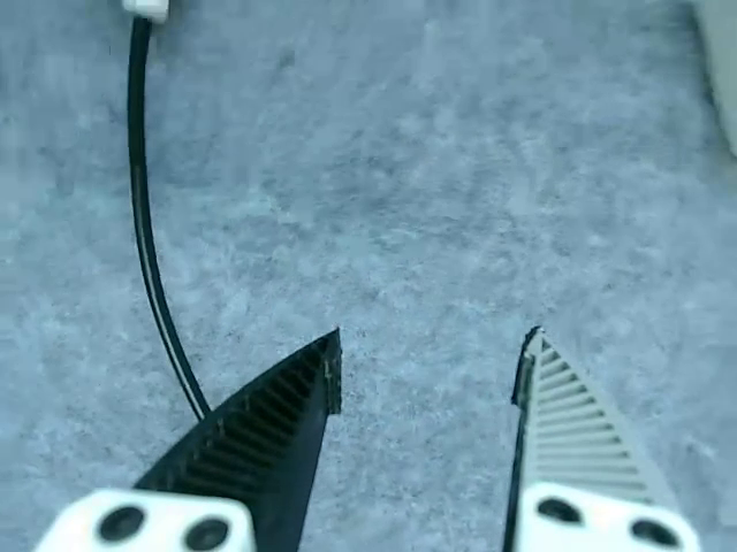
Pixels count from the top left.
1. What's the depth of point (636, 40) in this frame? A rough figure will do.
14 centimeters.
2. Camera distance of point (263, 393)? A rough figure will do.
11 centimeters.
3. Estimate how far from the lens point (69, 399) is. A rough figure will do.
17 centimeters.
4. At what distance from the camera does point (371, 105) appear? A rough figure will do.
15 centimeters.
